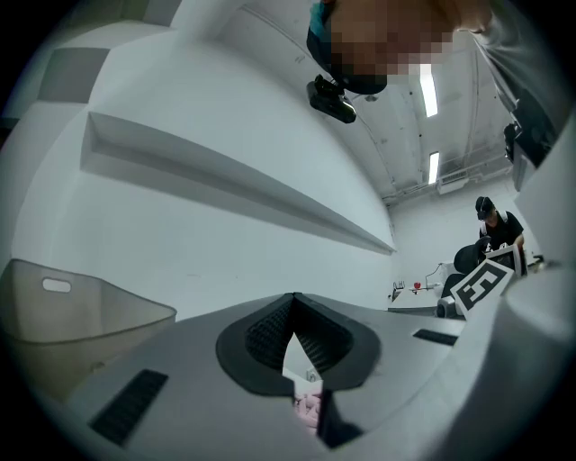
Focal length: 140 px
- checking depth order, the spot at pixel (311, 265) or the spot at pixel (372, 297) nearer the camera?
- The spot at pixel (311, 265) is closer.
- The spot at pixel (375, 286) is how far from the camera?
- Around 1.83 m.
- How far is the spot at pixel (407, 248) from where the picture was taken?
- It's about 3.63 m away.
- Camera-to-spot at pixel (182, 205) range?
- About 0.44 m from the camera.
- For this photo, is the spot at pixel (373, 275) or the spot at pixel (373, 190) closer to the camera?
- Looks like the spot at pixel (373, 275).
